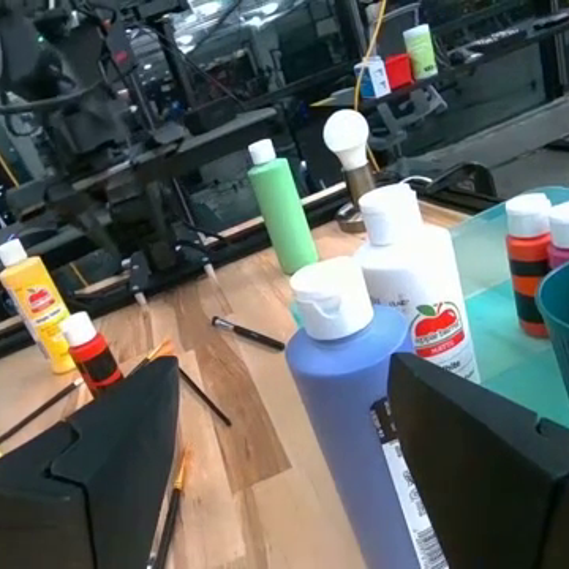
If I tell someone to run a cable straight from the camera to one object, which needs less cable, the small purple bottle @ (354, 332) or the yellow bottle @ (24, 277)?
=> the small purple bottle
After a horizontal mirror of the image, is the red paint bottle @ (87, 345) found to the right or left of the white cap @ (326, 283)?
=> right
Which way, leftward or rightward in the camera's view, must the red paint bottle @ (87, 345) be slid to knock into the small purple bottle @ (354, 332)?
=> rightward
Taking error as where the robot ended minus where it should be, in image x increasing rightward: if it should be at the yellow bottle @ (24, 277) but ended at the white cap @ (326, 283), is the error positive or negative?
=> positive
